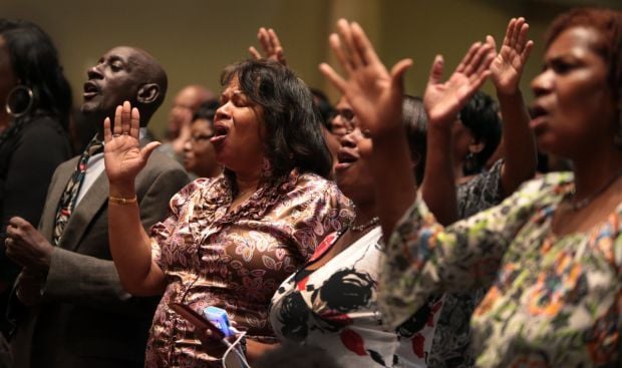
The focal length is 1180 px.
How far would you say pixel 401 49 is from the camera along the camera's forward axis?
25.3 ft

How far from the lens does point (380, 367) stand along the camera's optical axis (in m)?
2.64

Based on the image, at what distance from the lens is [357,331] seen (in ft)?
8.64

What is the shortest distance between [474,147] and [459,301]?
0.91 meters

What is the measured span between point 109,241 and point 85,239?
14.8 inches

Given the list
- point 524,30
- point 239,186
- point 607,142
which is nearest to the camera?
point 607,142

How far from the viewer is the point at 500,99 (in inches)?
106

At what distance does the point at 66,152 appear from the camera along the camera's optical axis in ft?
14.2

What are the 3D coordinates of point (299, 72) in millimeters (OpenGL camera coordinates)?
(-75, 727, -7715)

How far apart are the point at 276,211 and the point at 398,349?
65 cm

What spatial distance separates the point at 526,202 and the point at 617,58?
298 mm

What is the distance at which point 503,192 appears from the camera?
281cm

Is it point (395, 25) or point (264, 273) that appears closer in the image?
point (264, 273)

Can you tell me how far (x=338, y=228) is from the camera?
3.20m

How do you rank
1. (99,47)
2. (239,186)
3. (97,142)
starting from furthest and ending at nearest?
(99,47) > (97,142) > (239,186)

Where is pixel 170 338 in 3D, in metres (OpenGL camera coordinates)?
(-0.38, -0.41, -3.17)

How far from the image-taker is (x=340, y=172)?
2.89 meters

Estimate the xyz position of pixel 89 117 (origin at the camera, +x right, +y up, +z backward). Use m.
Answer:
(-0.74, 0.22, -3.95)

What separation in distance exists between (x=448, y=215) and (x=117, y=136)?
133cm

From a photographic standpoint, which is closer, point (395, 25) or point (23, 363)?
point (23, 363)

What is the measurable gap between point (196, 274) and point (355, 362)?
2.31ft

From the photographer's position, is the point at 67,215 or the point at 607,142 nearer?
the point at 607,142

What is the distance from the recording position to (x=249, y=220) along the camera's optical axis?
3.15 meters
